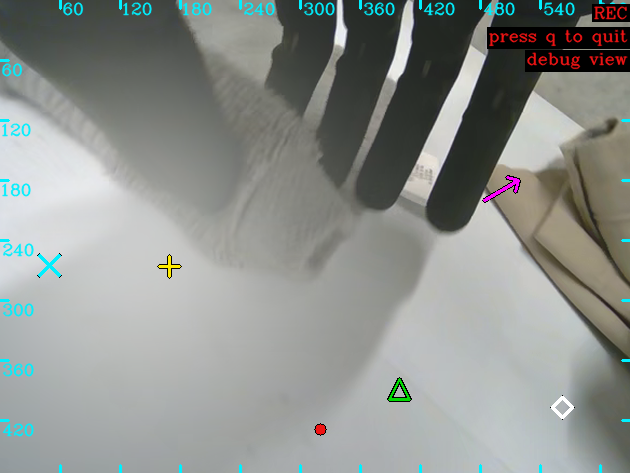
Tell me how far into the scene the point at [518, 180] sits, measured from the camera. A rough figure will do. 23 cm
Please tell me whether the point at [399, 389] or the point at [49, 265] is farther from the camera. the point at [399, 389]
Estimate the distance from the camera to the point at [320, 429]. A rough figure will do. 10 cm
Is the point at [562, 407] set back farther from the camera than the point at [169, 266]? yes
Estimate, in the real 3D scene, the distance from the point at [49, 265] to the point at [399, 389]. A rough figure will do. 10 cm
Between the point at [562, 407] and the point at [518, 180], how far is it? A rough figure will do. 12 cm
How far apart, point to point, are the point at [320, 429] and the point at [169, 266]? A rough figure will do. 6 cm
